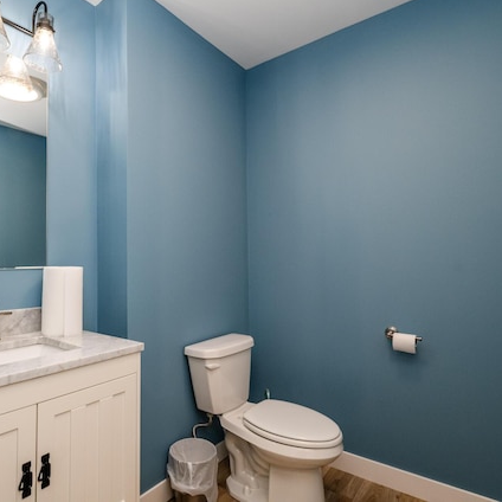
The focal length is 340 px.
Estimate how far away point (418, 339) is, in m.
1.790
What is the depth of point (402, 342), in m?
1.706
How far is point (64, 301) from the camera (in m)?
1.441
